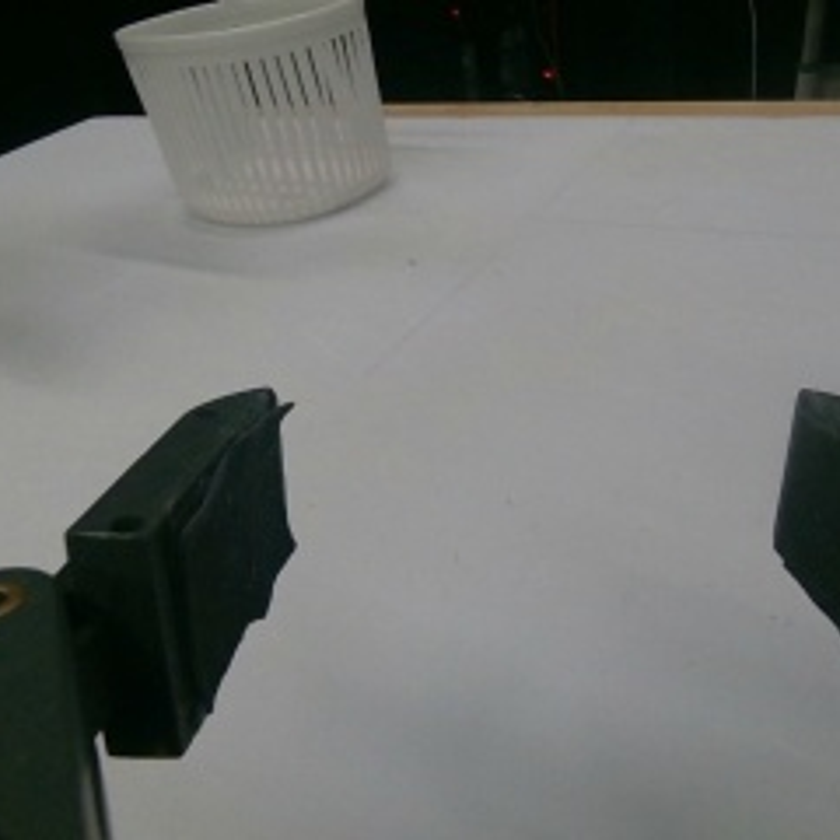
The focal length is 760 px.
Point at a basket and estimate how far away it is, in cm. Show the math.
Pixel: (257, 106)
Edges: (155, 131), (375, 89)
Size in the image = √((375 − 155)² + (131 − 89)²) = 224 px
Real size ≈ 11.4 cm
Depth = focal length × real size / size in the image = 760 × 11.4 / 224 = 38.7 cm
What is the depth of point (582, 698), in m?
0.158
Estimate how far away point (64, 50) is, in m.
0.828
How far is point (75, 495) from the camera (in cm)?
23.7
